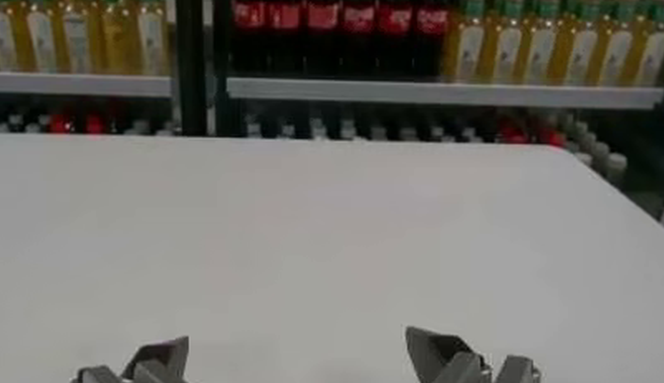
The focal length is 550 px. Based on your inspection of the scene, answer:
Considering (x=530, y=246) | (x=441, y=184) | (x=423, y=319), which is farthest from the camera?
(x=441, y=184)

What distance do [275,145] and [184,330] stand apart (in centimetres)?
31.2

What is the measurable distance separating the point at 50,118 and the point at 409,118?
866 mm

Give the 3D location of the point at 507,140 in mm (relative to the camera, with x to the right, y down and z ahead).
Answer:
(385, -111, 1259)

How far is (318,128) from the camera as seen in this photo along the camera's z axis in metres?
1.234

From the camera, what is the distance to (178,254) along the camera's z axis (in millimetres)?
422

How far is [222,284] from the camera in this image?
0.394 meters

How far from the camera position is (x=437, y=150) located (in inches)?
25.28

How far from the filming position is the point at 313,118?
1.306 m

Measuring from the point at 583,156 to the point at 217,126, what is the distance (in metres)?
0.778

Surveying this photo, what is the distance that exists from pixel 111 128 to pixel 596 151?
1098mm

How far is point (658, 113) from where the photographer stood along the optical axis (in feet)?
3.918

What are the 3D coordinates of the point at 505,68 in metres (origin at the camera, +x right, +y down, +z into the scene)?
(0.344, -0.242, 1.144)

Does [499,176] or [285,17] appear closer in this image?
[499,176]

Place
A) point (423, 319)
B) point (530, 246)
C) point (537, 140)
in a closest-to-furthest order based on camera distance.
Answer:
point (423, 319)
point (530, 246)
point (537, 140)

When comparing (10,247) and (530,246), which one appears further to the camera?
(530,246)

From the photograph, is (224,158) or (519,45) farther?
(519,45)

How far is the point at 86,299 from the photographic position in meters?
0.366

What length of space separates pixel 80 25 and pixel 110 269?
0.813 m

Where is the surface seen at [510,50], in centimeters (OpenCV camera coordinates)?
(34.9, -27.4, 113.0)

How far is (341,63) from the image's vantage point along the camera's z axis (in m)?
1.128

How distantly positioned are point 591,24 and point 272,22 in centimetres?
61.8

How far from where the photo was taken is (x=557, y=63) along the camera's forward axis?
115.1 cm
